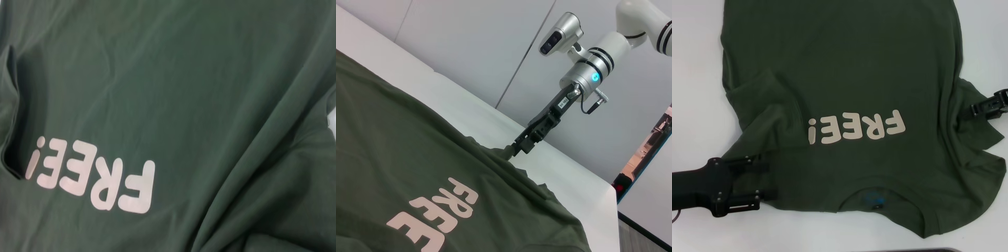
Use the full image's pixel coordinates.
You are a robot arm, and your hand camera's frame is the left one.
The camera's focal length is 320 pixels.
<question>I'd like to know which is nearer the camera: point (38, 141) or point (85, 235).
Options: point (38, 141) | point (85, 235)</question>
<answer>point (85, 235)</answer>
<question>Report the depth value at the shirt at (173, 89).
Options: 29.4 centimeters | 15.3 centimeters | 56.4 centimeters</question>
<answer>29.4 centimeters</answer>
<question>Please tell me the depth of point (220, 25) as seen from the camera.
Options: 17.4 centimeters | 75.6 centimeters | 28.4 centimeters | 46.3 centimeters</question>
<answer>28.4 centimeters</answer>
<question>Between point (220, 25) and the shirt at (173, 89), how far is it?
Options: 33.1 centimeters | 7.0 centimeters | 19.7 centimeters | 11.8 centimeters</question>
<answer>7.0 centimeters</answer>
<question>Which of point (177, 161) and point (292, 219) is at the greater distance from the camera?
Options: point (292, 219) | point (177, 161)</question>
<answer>point (177, 161)</answer>
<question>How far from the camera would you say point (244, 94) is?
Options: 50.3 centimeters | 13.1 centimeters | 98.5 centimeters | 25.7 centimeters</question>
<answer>25.7 centimeters</answer>
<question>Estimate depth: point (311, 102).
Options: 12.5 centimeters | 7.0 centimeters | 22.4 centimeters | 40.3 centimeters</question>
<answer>22.4 centimeters</answer>
